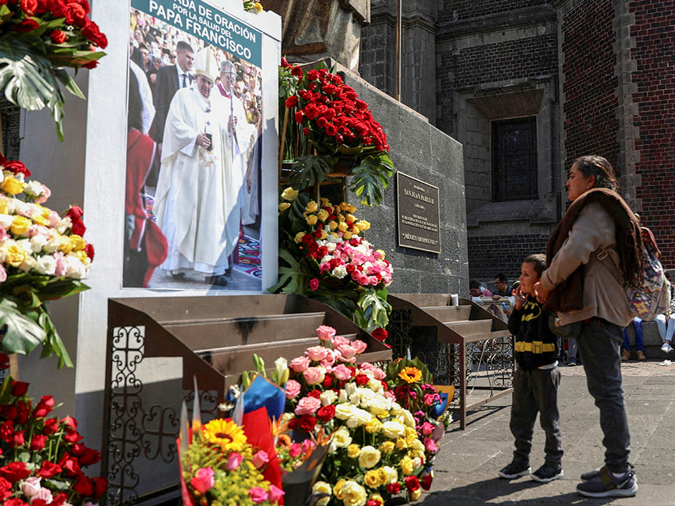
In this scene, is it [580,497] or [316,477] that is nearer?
[316,477]

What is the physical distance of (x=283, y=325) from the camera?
4.29m

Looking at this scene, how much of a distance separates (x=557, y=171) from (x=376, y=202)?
43.5ft

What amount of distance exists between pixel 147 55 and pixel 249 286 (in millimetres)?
1714

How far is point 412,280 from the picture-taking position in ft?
23.0

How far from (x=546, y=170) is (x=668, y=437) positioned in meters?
13.7

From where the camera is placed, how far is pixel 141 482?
12.6 ft

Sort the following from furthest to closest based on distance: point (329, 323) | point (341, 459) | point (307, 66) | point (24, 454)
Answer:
point (307, 66), point (329, 323), point (341, 459), point (24, 454)

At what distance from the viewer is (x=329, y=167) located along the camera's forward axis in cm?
528

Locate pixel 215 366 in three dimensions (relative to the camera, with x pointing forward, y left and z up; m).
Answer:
(3.25, 0.59, -0.55)

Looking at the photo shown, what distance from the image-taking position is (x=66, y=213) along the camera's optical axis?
3215 mm

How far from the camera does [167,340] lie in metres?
3.24

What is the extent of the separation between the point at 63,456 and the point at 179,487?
1179 millimetres

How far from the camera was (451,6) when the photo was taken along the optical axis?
1956 cm

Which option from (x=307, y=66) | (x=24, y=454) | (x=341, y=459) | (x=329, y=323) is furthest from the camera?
(x=307, y=66)

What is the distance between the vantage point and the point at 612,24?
15.6m

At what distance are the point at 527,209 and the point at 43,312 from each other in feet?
54.3

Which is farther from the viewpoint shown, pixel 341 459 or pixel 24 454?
pixel 341 459

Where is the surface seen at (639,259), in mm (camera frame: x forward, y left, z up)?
(3740, -1670, -36)

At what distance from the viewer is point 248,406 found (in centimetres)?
281

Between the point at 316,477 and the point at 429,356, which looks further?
the point at 429,356

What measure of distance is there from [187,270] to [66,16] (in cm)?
177

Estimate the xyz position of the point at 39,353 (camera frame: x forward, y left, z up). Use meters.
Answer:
(3.52, 1.56, -0.53)
